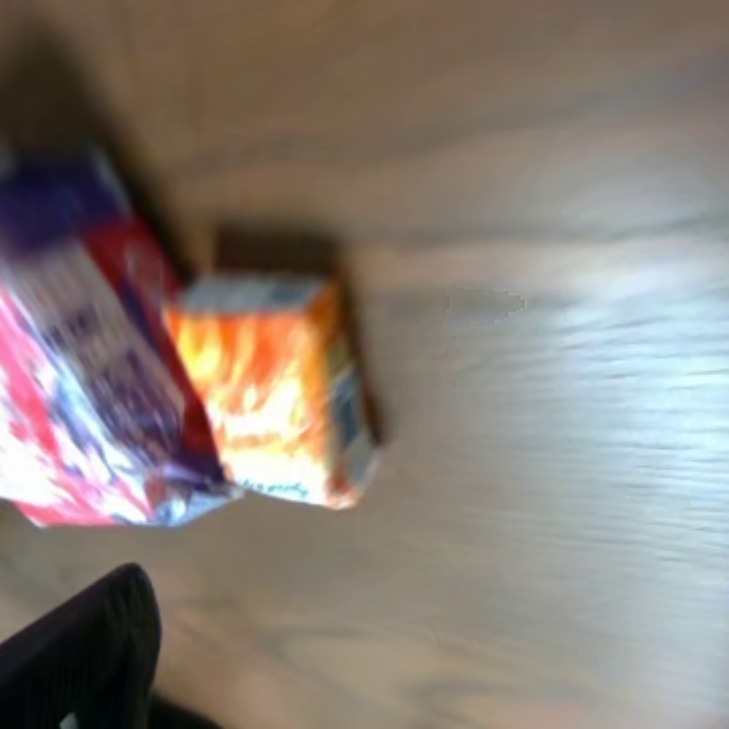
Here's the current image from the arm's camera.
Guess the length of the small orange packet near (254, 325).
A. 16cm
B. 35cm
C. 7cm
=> C. 7cm
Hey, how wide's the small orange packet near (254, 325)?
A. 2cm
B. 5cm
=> B. 5cm
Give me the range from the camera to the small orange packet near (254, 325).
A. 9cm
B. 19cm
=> B. 19cm
